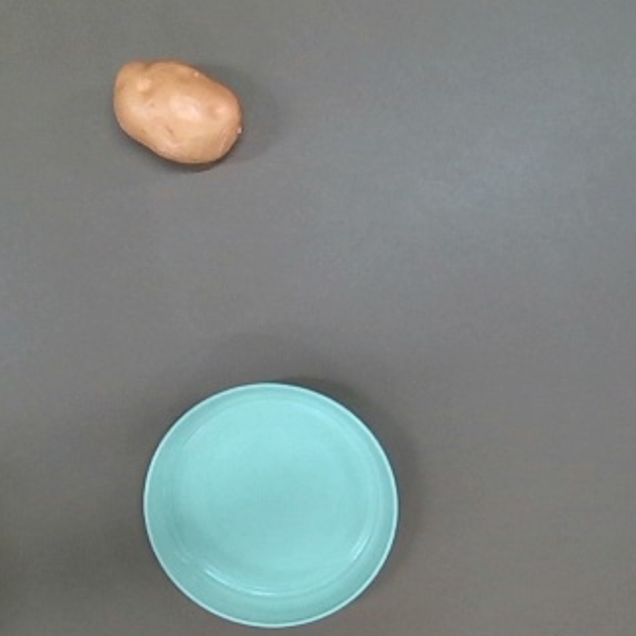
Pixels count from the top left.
Input: need width of the potato
Use cm.
Output: 9.5
Input: What depth does the camera see the potato at? Use cm.
Output: 53.0
